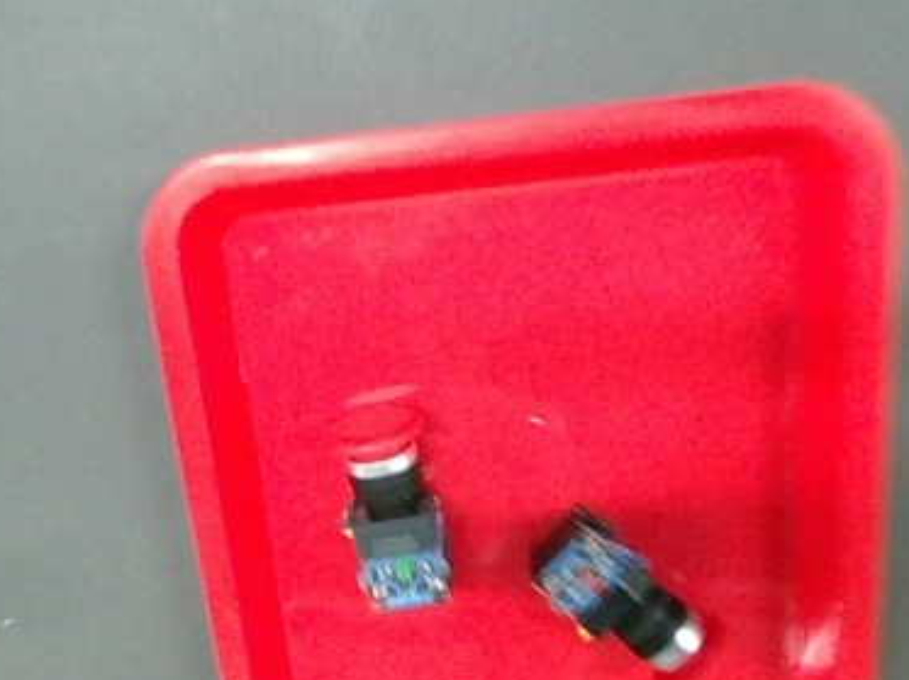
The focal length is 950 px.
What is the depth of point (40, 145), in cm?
37.0
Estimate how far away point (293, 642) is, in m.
0.427
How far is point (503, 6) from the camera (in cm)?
33.5
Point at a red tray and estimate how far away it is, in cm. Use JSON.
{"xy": [629, 301], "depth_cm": 36.0}
